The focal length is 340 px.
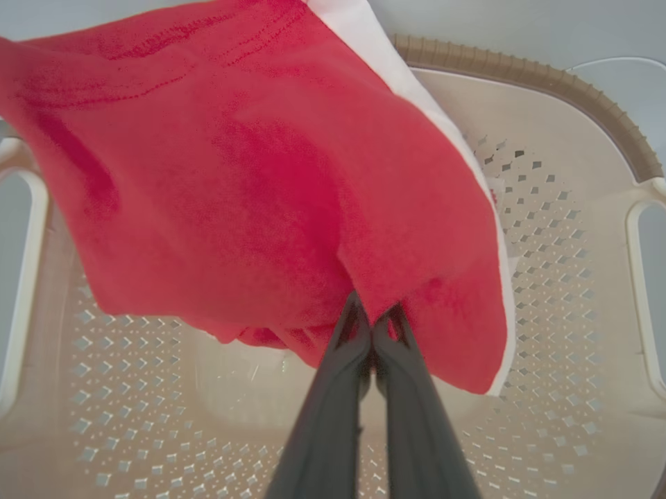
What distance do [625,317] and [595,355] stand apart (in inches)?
0.99

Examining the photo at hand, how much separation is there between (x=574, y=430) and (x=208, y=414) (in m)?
0.215

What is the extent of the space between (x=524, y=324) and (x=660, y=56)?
0.564 feet

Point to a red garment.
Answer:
(241, 195)

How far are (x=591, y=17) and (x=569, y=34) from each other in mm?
11

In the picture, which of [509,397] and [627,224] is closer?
[627,224]

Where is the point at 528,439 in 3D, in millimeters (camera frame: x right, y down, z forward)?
(108, 106, 174)

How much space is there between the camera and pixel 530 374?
0.185 m

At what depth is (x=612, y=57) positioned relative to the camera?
0.163 meters

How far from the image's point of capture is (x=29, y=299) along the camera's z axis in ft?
0.558

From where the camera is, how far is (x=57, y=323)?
18.6 centimetres

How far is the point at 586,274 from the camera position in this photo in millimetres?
159

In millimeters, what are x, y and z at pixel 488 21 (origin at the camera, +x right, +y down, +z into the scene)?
(75, -110, 149)

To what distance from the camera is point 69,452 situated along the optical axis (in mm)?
180

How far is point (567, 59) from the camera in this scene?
168 mm

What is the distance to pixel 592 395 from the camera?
151mm
